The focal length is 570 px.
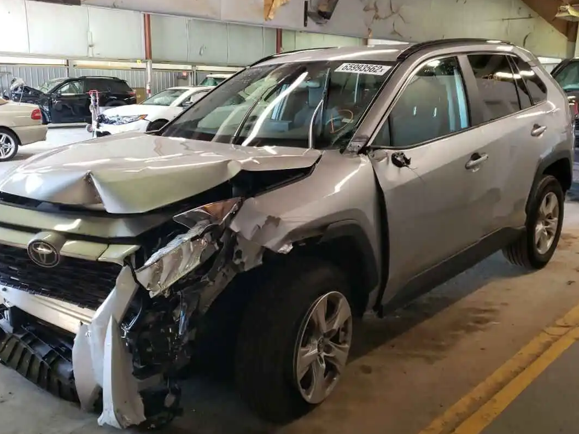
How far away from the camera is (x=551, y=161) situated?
4313 mm

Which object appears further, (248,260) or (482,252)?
(482,252)

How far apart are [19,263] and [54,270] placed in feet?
0.80

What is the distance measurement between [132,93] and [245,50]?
645cm

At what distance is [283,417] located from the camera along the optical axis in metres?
2.56

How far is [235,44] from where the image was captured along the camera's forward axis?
22.5 m

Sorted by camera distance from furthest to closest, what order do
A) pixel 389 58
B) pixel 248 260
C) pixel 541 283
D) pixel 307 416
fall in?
pixel 541 283
pixel 389 58
pixel 307 416
pixel 248 260

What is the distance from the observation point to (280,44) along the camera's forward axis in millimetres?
22281

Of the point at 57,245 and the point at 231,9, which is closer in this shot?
the point at 57,245

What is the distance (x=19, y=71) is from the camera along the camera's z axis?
60.4 ft

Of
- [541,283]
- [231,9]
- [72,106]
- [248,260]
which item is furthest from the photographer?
[72,106]

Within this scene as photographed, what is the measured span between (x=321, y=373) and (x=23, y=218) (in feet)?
5.02

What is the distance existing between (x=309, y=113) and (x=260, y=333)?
4.51 feet

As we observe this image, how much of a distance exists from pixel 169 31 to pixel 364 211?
66.3 ft

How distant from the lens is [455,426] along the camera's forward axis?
2.66 metres

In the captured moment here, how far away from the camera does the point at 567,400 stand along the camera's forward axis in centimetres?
288

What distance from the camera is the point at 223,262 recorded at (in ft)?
7.33

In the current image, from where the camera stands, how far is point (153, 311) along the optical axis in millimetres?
2156

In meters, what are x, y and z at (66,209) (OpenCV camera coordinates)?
(-0.94, -0.03, 2.38)

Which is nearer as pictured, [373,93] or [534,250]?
[373,93]

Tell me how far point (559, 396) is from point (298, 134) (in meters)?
1.91

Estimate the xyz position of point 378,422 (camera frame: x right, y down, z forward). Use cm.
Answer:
(42, 97, 267)

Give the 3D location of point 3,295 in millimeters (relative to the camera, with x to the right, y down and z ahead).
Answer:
(-1395, 385, 2726)
